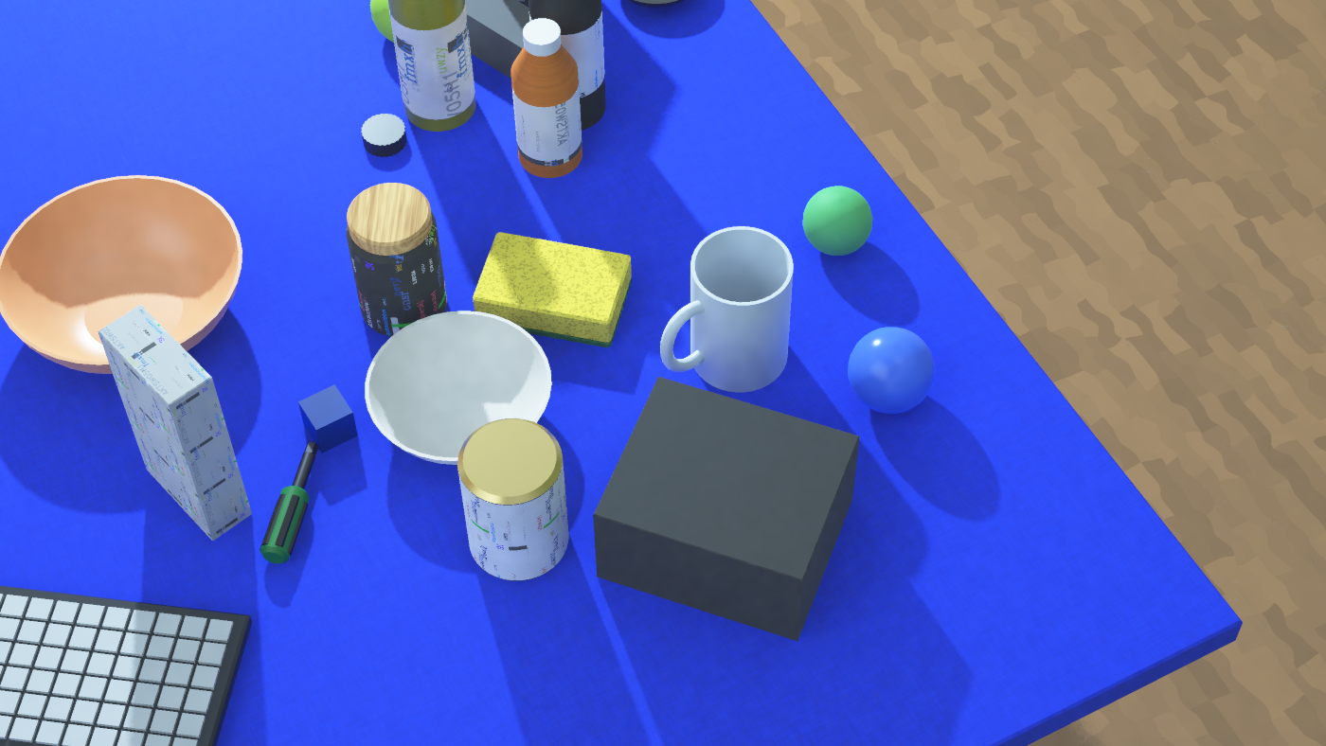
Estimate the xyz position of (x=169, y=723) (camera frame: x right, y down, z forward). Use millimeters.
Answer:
(-343, 244, 1498)

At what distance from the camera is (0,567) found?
1.595m

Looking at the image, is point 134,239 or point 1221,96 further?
point 1221,96

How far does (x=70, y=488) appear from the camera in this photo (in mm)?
1636

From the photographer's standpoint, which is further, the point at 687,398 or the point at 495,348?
the point at 495,348

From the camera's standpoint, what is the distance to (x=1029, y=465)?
1643 millimetres

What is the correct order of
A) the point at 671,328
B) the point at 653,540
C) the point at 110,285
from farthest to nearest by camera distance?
the point at 110,285
the point at 671,328
the point at 653,540

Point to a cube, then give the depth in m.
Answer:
(328, 418), 1.635 m

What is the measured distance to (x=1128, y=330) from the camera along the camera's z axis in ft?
9.248

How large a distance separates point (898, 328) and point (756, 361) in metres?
0.111

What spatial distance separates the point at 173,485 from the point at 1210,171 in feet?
5.961

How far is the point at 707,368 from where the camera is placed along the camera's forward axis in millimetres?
1677

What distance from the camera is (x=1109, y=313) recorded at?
2.836 metres

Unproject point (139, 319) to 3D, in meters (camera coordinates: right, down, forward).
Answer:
(-0.367, -0.038, 1.513)

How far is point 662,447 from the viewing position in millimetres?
1552

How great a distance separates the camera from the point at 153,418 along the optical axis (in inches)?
60.09

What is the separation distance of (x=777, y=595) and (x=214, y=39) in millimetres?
778

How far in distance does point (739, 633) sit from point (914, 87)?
166.9 cm

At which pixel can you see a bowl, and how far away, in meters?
(455, 381), 1.689 meters
